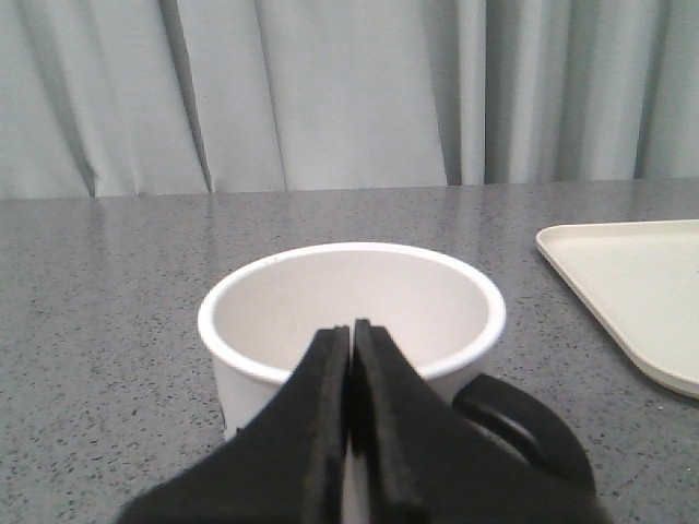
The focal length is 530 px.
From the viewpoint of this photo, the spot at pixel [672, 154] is 634 mm away.
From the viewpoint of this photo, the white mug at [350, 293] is 213 mm away.
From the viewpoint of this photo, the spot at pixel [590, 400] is 251 mm away.
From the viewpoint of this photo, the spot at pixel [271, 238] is 480 mm away.
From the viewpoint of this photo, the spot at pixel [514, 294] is 356 mm away.
